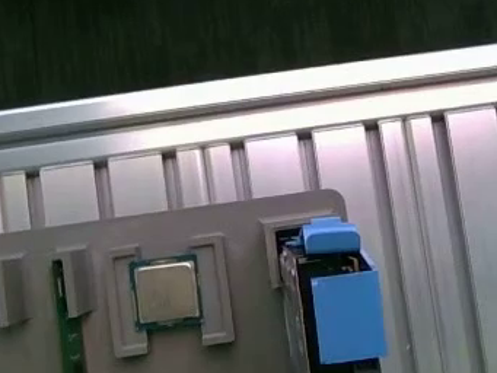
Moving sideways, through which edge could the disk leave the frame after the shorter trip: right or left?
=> right
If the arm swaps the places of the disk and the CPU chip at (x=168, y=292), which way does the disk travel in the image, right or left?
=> left
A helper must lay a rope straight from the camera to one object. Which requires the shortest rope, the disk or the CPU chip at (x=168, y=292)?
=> the disk
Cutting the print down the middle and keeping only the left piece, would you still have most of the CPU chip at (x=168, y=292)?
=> yes
